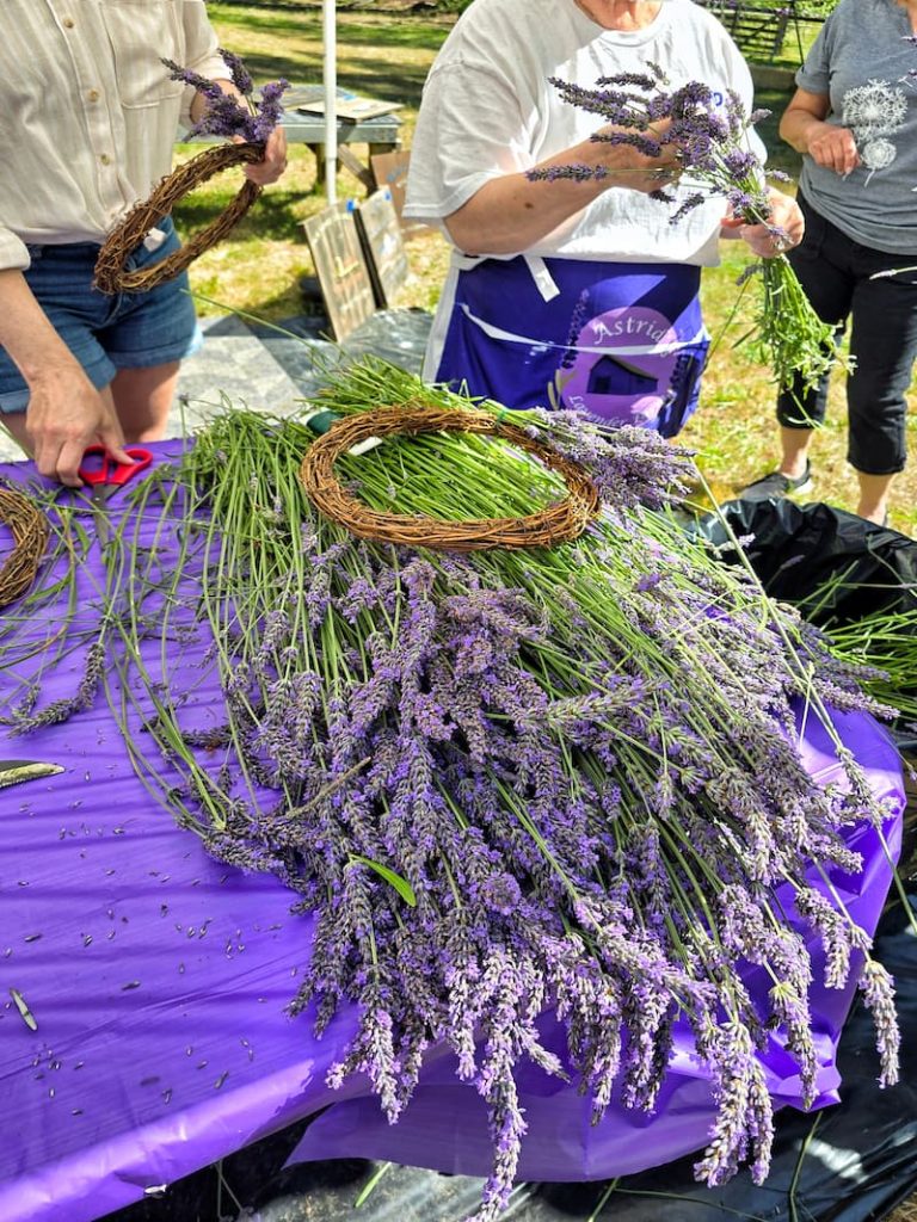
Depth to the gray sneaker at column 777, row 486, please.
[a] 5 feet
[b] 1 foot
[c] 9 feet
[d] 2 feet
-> c
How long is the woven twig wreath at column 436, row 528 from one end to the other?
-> 1 foot
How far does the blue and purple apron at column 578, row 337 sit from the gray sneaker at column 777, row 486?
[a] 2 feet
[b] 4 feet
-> b
